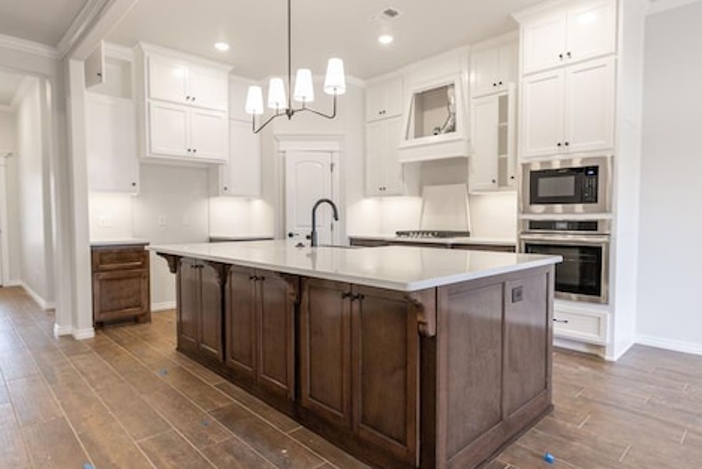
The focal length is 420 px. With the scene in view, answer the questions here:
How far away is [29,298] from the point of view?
19.8 ft

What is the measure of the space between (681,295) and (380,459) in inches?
123

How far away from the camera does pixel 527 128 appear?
12.0 feet

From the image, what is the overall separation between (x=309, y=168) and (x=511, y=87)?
8.49ft

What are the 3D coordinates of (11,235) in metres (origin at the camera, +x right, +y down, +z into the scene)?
(-5.56, 0.03, 7.01)

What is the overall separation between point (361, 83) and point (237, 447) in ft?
15.3

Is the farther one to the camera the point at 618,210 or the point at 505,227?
the point at 505,227

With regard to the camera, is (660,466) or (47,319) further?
(47,319)

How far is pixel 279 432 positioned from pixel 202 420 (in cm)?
48

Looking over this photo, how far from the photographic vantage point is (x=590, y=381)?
2.90 metres

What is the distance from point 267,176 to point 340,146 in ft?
3.42

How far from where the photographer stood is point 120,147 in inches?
182

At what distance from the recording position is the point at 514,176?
13.7 ft

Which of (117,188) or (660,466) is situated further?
(117,188)

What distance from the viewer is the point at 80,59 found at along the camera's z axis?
3989 mm

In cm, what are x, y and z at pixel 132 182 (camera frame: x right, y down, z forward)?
(-242, -58, 473)

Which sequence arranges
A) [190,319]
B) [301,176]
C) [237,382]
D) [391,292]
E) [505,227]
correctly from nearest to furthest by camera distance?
[391,292] → [237,382] → [190,319] → [505,227] → [301,176]

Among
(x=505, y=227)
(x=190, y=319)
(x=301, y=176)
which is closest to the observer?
(x=190, y=319)

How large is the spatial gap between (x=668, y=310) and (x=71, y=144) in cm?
562

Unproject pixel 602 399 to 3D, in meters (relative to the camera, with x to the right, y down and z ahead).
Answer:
(1.58, 1.04, 2.61)

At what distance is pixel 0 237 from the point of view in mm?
6921

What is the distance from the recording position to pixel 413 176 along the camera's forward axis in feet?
17.4

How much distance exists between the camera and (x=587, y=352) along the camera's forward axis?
11.4 feet
